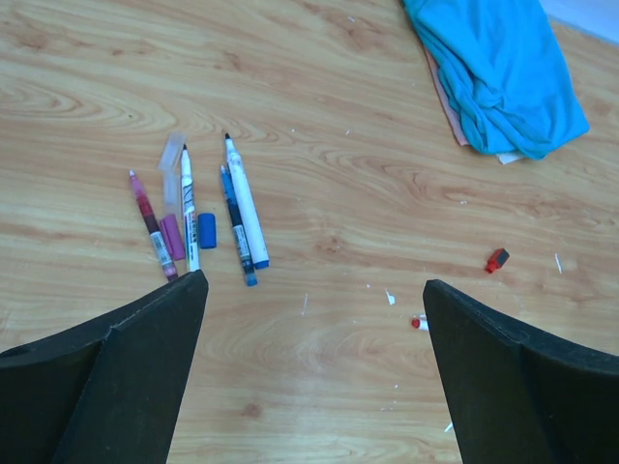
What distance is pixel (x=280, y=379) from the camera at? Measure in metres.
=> The depth is 0.342 m.
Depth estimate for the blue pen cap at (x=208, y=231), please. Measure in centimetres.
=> The camera is 34.1 cm from the blue pen cap at (x=208, y=231).
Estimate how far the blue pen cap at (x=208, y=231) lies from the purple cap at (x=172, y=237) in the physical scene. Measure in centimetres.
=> Somewhere around 3.1 cm.
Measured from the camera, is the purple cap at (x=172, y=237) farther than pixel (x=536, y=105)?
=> No
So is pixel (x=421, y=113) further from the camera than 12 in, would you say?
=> Yes
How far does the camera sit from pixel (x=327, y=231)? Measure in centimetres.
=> 39.2 cm from the camera.
